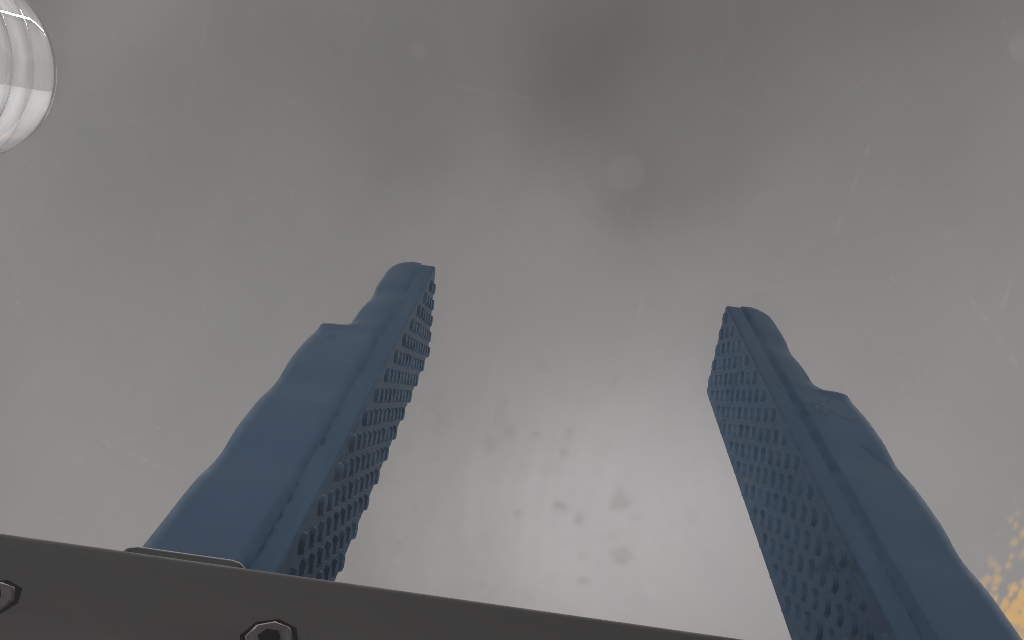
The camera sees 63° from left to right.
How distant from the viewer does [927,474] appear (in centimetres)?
29.5

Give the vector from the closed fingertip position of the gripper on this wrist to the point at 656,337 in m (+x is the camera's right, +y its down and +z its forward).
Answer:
(0.035, 0.004, 0.084)

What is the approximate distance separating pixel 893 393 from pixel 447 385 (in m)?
0.156

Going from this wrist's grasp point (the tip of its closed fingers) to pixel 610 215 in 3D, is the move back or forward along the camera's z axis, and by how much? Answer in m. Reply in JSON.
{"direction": "forward", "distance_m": 0.077}

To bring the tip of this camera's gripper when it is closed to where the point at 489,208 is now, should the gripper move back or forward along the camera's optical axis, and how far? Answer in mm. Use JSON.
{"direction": "forward", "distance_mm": 79}

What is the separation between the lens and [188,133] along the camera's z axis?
0.288 meters

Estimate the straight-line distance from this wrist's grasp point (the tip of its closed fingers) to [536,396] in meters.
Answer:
0.093

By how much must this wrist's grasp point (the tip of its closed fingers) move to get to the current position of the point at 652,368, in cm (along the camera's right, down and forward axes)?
(3.4, 1.5, 8.6)

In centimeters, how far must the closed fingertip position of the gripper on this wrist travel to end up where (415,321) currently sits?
4.7

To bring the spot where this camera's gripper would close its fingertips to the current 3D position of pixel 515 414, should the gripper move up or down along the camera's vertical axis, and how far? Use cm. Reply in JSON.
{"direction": "down", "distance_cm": 3.1}

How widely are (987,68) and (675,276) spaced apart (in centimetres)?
11.9

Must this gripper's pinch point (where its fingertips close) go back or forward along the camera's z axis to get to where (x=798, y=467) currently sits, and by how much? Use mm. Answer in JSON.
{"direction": "back", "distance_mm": 72}

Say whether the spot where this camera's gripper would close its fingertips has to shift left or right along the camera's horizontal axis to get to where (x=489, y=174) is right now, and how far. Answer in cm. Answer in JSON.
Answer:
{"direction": "left", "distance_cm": 2.3}

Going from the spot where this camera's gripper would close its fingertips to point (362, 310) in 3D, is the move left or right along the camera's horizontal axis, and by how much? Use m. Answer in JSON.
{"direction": "left", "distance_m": 0.046}

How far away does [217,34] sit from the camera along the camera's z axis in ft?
0.923

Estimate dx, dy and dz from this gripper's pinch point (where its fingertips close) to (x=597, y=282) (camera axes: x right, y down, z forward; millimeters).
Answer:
(14, -15, 81)

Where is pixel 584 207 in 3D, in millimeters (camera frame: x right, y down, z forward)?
(25, -38, 285)

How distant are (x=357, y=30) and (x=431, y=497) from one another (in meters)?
0.166

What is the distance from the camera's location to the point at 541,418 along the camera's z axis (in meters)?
0.299

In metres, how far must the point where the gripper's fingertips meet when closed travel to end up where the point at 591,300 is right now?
0.084
